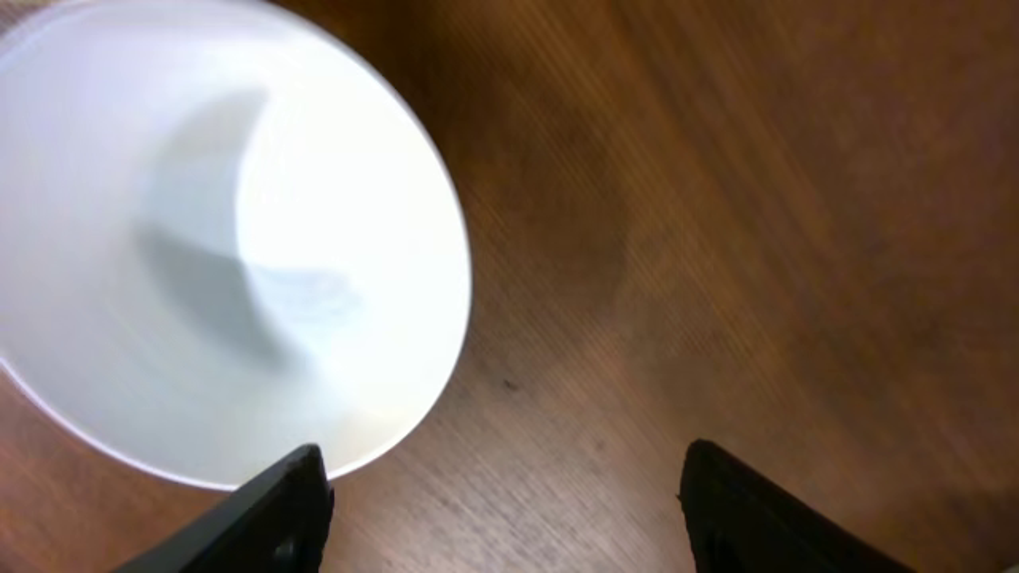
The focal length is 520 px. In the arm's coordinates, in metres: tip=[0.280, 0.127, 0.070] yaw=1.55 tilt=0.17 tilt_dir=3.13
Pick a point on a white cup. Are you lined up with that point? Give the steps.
White cup: pixel (234, 260)
Where the gripper would land: (508, 319)
Error right in the image ≈ -0.088 m
Error up in the image ≈ 0.020 m
Image right, in the arm's axes = (cos(yaw), sin(yaw)) = (cos(1.55), sin(1.55)) = (0.021, 1.000)
Image up, in the arm's axes = (-sin(yaw), cos(yaw)) = (-1.000, 0.021)
Move = error right · image right + error up · image up = -0.088 · (0.021, 1.000) + 0.020 · (-1.000, 0.021) = (-0.022, -0.088) m
Goal = tip + move = (0.280, 0.127) + (-0.022, -0.088) = (0.258, 0.039) m
Distance to move = √((-0.022)² + (-0.088)²) = 0.091 m
Lined up (within 0.02 m)? 0.091 ≥ 0.02, so no
